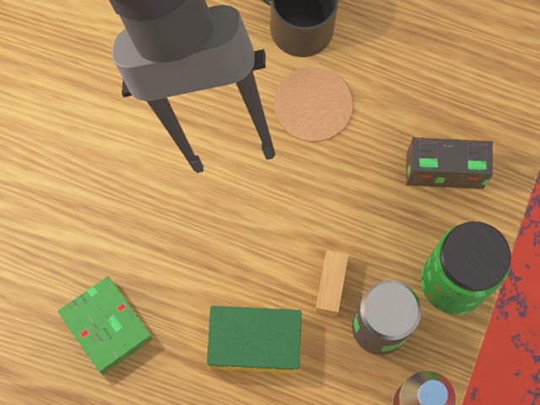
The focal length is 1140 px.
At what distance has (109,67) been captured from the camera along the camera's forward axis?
4.711 feet

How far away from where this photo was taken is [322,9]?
1456mm

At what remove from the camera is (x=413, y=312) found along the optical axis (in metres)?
1.232

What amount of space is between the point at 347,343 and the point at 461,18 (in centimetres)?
44.6

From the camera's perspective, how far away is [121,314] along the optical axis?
1.321 metres

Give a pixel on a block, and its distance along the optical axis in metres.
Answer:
[332, 283], 1.336 metres

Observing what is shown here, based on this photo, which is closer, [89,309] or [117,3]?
[117,3]

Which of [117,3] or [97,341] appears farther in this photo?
[97,341]

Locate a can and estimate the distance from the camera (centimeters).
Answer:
(386, 317), 123.1 centimeters

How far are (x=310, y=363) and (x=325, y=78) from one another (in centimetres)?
35.7

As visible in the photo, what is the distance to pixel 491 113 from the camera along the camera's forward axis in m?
1.425

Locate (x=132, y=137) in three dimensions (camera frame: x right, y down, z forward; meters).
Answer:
(-0.171, -0.081, 1.412)

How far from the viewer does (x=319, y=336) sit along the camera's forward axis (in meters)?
1.347

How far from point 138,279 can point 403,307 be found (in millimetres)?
328

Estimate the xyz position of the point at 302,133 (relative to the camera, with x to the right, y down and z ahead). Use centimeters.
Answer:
(4.0, -8.5, 141.1)

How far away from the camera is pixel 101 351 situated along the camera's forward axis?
1.309 metres

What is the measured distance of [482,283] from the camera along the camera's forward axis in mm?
1220

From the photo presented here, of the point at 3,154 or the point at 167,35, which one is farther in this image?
the point at 3,154

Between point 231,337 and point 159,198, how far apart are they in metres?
0.201
